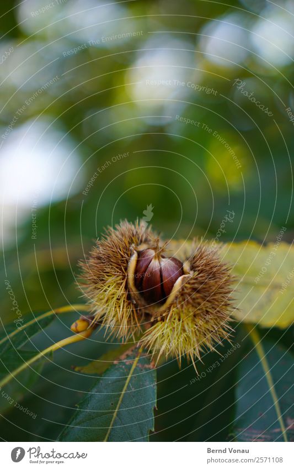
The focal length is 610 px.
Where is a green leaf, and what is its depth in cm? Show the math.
Location: (265, 394)
Edge pixels: (262, 440), (267, 340)
Size in the image = √((267 − 262)² + (440 − 340)²) = 100 px
Real size ≈ 5.1 cm
Depth = focal length × real size / size in the image = 610 × 5.1 / 100 = 31.1 cm
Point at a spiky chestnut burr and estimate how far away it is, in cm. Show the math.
Location: (159, 292)
Edge pixels: (89, 257), (230, 330)
Size in the image = √((230 − 89)² + (330 − 257)²) = 159 px
Real size ≈ 7.0 cm
Depth = focal length × real size / size in the image = 610 × 7.0 / 159 = 26.9 cm
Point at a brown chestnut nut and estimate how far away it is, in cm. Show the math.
Location: (156, 275)
Edge pixels: (154, 303), (158, 253)
Size in the image = √((158 − 154)² + (303 − 253)²) = 50 px
Real size ≈ 2.2 cm
Depth = focal length × real size / size in the image = 610 × 2.2 / 50 = 26.8 cm
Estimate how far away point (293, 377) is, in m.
0.316
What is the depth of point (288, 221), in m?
0.349
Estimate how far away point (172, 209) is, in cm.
39.5
